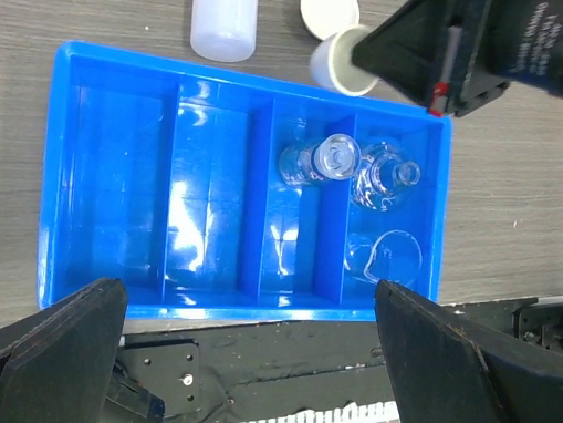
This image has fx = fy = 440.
Question: is it lined up with the white squeeze bottle near (225,11) within 0.02 m or not
Answer: no

Question: For the blue tray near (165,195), what's the left/right correction for the gripper (metres)?
Answer: left by 0.08 m

Question: how far forward along the tool axis is the blue tray relative to the finger tips
Answer in metres.
Answer: about 0.20 m

